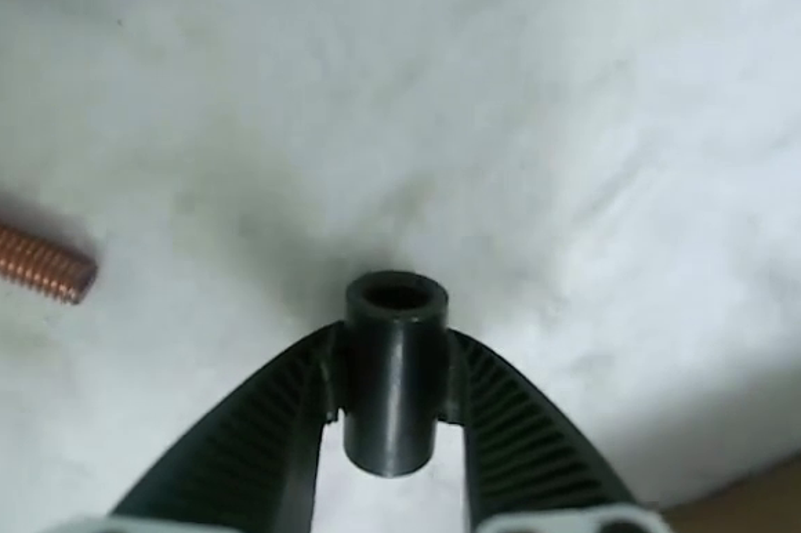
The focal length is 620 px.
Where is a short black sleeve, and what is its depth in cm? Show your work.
Location: (394, 383)
Opposite edges: (401, 272), (401, 475)
Span in pixels = 475 - 272 = 203 px
Actual span ≈ 3.9 cm
Distance from the camera = focal length · actual span / span in pixels = 620 · 3.9 / 203 = 11.9 cm
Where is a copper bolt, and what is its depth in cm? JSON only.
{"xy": [26, 258], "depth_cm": 11.0}
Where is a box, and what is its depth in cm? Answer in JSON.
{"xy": [779, 508], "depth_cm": 12.4}
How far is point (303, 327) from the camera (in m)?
0.121
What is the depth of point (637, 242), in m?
0.111
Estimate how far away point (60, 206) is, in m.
0.113
